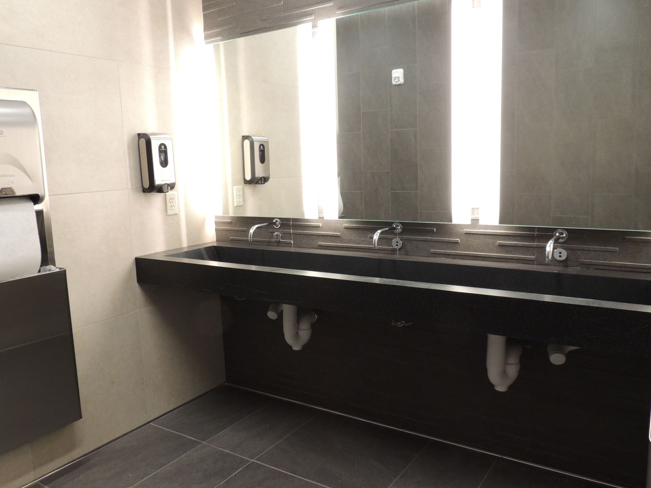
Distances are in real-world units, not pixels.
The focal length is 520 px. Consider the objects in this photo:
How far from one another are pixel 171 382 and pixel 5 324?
41.6 inches

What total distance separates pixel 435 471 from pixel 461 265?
0.89 m

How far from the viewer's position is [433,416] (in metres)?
2.46

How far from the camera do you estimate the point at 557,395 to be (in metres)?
2.15

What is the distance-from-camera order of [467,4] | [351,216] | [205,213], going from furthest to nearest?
[205,213] → [351,216] → [467,4]

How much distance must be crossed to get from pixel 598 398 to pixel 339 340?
3.88 ft

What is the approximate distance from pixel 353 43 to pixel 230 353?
1.90 meters

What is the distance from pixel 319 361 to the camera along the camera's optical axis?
2.78m

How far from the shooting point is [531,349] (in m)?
2.17

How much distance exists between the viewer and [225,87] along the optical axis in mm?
2821

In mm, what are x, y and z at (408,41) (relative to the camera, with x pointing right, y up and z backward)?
(349, 856, -2190)

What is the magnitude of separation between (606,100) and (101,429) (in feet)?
8.45

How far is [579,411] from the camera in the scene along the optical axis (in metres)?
2.11

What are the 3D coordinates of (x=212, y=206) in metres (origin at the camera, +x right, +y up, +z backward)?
(-0.66, 0.22, -3.01)

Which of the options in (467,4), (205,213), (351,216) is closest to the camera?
(467,4)

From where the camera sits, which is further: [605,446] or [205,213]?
[205,213]

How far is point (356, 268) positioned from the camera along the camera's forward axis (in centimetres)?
239

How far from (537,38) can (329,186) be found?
108 cm

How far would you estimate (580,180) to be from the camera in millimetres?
1925

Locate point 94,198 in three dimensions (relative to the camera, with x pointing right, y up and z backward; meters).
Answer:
(-1.07, 0.21, -2.37)

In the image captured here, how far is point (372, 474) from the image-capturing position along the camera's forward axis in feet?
7.30

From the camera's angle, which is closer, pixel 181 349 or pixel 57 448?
pixel 57 448

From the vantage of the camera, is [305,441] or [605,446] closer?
[605,446]
